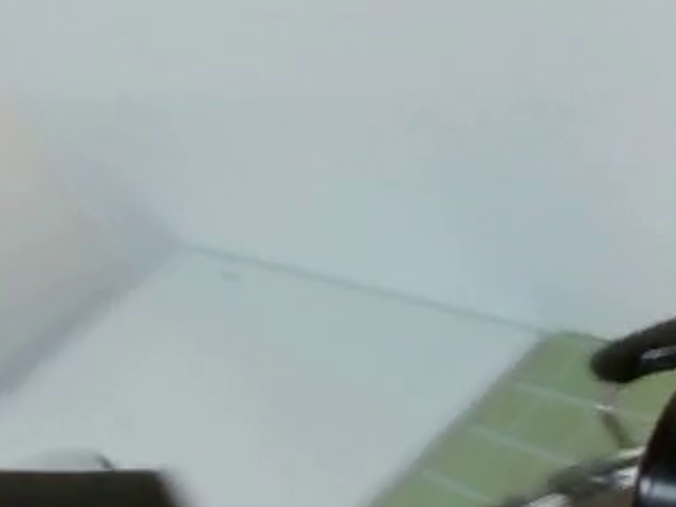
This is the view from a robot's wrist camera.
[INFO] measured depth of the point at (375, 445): 90.2 cm
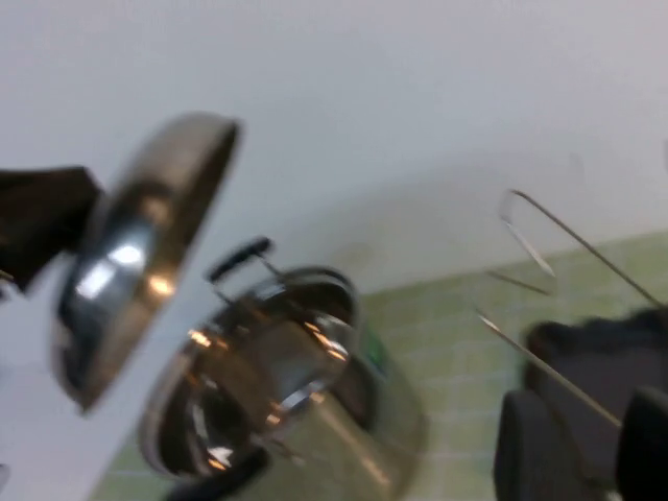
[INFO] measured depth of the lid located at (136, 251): 33.4 cm
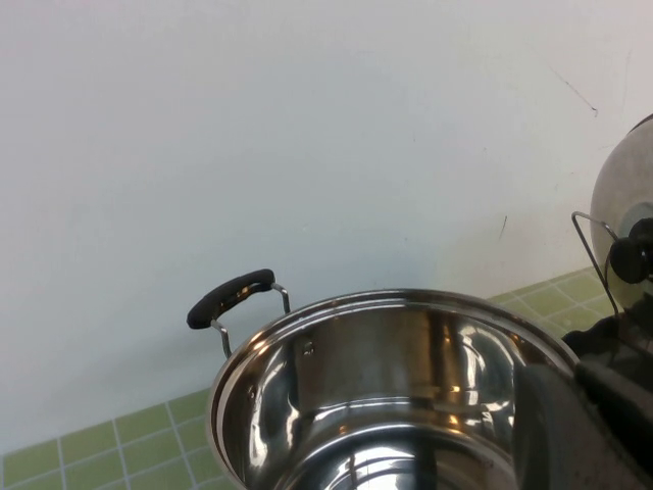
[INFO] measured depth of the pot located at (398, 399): 50.6 cm
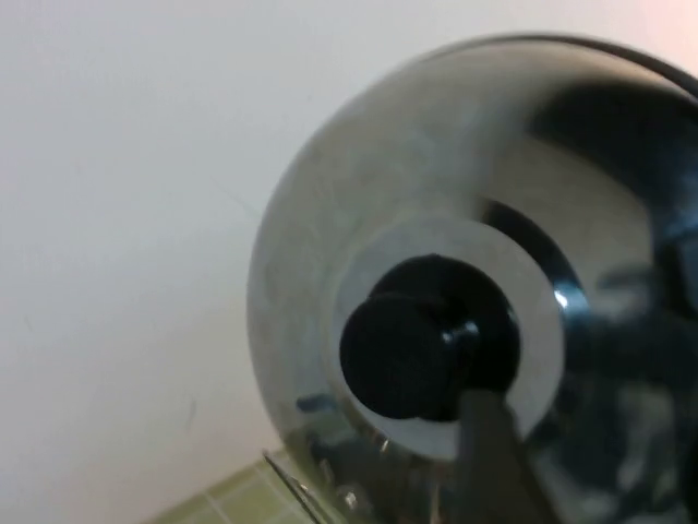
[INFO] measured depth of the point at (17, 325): 41.6 cm
